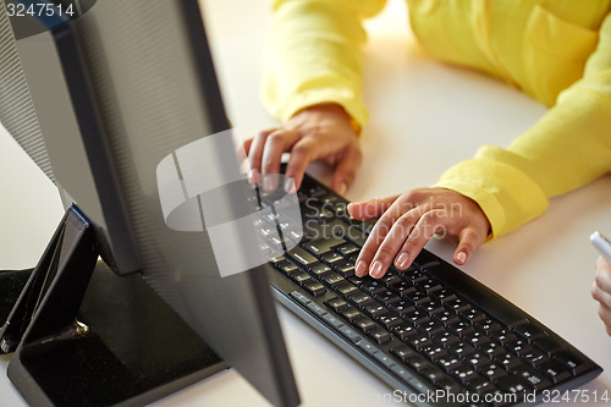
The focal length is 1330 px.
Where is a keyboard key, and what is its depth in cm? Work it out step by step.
Location: (323, 245)
Opposite edges: (304, 248), (345, 241)
Size in pixels = √((345 - 304)² + (248 - 241)²) = 42 px
Actual size ≈ 2.6 cm
Distance from the camera = focal length · actual size / size in pixels = 1330 · 2.6 / 42 = 82.3 cm
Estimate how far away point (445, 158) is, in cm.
98.2
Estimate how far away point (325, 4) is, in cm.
116.1
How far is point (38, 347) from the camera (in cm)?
75.9
